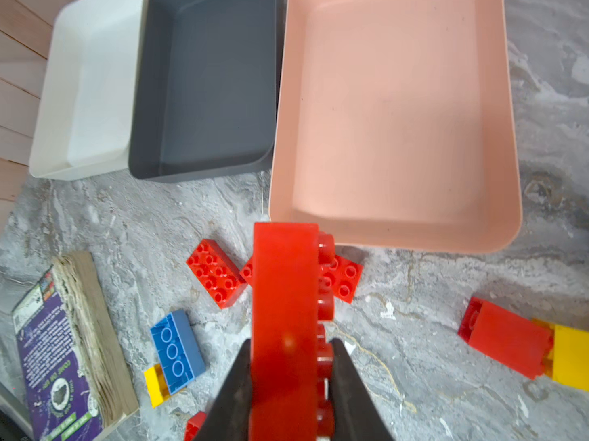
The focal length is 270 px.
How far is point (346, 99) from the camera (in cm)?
28.0
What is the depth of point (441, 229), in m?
0.228
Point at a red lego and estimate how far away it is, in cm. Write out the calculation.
Pixel: (508, 337)
Edge pixels: (495, 359), (517, 315)
Apparent span = sqrt((517 - 495)^2 + (359 - 315)^2) = 49 px
Actual span ≈ 3.1 cm
Depth = focal length * actual span / apparent span = 270 * 3.1 / 49 = 17.1 cm
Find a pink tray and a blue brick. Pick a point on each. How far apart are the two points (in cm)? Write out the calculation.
Pink tray: at (395, 162), depth ≈ 25.1 cm
Blue brick: at (182, 364), depth ≈ 26.1 cm
Difference in the image plane ≈ 27.1 cm
Depth difference = 26.1 - 25.1 = 1.0 cm
Distance = sqrt(difference in the image plane^2 + depth difference^2) = sqrt(27.1^2 + 1.0^2) = 27.1 cm
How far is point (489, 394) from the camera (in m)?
0.200
